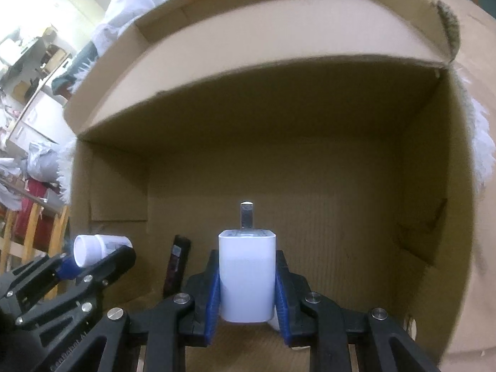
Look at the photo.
Edge to edge, the white charger plug at 247,275 spans 0.026 metres.
